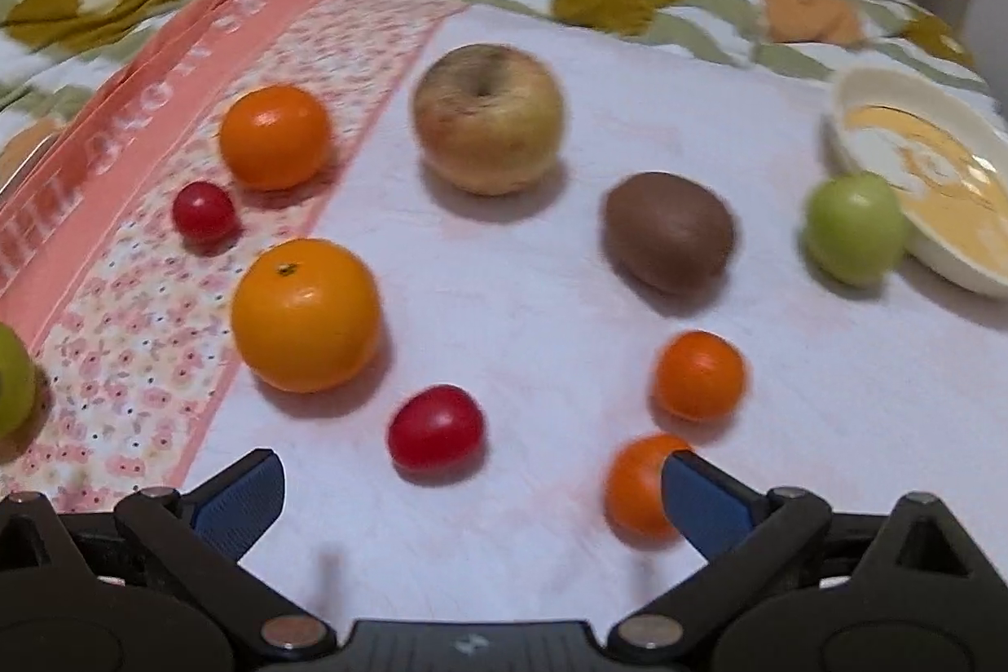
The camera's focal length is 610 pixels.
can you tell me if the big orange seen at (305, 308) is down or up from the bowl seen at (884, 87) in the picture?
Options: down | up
down
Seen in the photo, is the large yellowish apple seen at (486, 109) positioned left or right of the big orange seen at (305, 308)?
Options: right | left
right
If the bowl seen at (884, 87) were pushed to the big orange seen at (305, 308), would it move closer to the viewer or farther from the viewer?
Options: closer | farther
closer
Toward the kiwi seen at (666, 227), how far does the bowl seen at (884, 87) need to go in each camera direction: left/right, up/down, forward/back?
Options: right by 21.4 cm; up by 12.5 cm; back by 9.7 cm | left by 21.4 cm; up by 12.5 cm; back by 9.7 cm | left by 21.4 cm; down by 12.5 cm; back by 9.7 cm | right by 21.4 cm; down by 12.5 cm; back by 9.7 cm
left by 21.4 cm; down by 12.5 cm; back by 9.7 cm
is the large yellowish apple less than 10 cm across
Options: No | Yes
Yes
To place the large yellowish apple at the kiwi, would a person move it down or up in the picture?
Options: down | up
down
